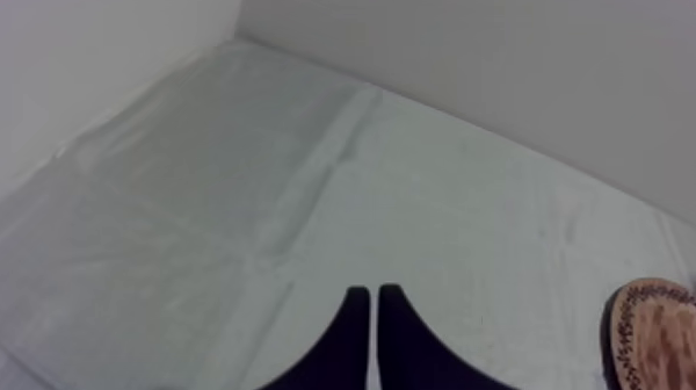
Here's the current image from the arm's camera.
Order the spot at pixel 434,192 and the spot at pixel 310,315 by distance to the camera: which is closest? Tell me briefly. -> The spot at pixel 310,315 sits closer.
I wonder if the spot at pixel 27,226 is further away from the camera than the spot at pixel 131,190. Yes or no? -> no
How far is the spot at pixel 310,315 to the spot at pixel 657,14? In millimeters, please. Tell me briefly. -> Best guess: 565 mm.
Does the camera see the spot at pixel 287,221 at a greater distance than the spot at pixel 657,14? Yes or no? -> no
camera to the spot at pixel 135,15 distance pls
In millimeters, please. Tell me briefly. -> Roughly 445 mm.
